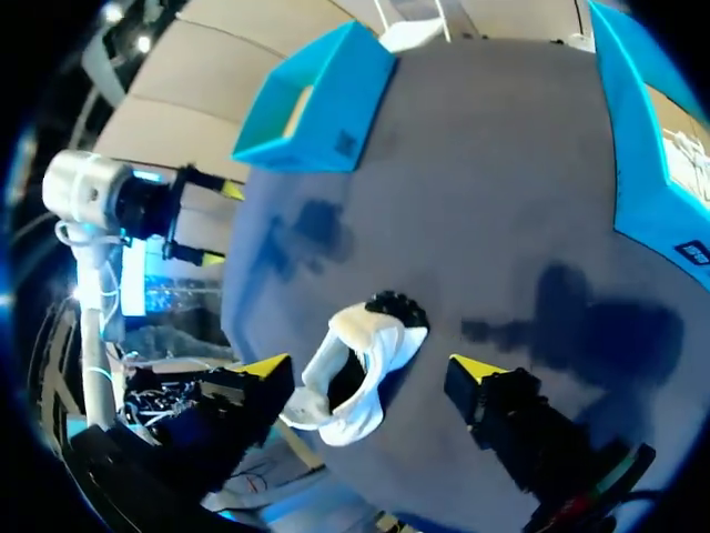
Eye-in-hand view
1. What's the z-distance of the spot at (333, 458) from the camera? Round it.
roughly 40 cm
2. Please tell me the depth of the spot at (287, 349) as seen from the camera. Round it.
roughly 50 cm
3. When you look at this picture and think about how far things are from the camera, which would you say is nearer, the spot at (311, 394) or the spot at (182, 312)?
the spot at (311, 394)
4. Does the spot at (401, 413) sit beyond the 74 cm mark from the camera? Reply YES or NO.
NO
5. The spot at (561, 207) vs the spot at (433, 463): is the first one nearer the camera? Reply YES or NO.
YES
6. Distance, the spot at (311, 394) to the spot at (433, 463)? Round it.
roughly 23 cm
